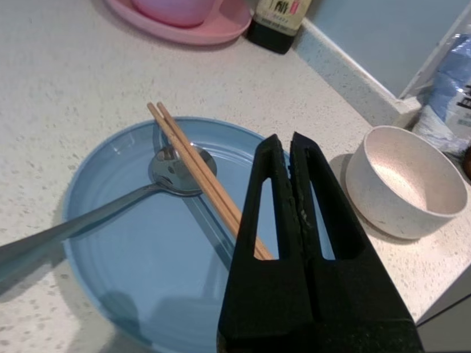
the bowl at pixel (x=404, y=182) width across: 9.8 cm
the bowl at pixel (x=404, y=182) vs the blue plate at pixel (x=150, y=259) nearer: the blue plate
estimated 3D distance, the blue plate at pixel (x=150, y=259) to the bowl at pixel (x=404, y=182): 28.0 cm
